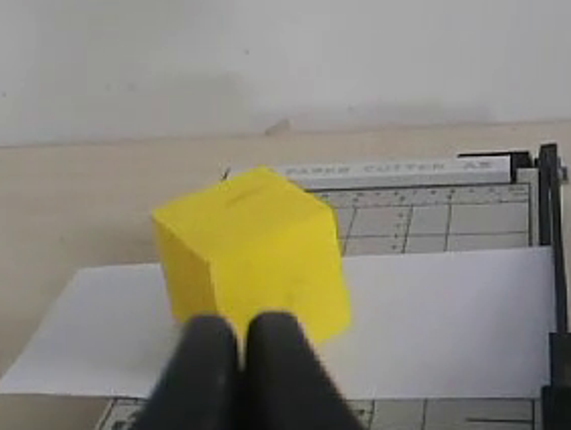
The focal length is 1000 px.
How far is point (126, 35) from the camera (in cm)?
74.5
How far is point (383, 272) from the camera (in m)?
0.487
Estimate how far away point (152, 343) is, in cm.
46.1
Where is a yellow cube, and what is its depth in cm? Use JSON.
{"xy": [246, 242], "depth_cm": 41.0}
